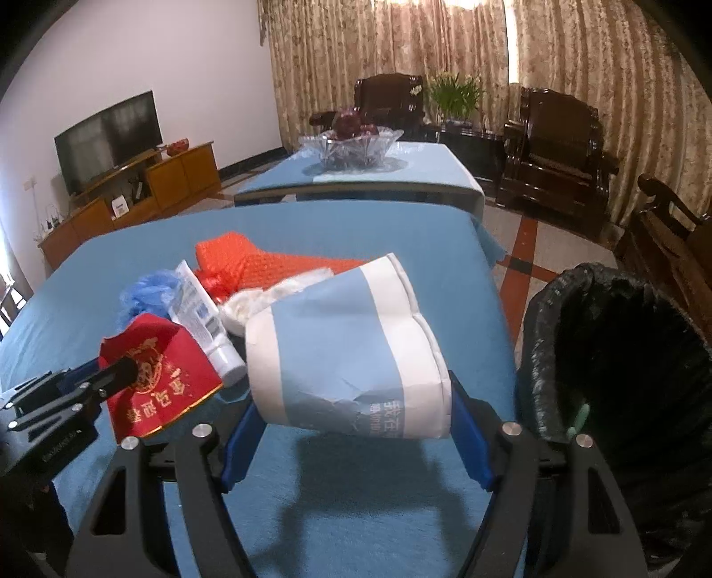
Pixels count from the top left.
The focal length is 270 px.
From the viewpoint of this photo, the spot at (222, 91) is two hundred thirty-one centimetres away.
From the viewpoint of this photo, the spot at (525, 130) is one hundred thirty-four centimetres away.
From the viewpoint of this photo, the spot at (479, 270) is twenty-eight centimetres away.
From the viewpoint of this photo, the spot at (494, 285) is twenty-six centimetres away.
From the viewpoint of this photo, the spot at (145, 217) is one hundred ninety-eight centimetres away.
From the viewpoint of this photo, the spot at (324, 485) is thirteen centimetres away.
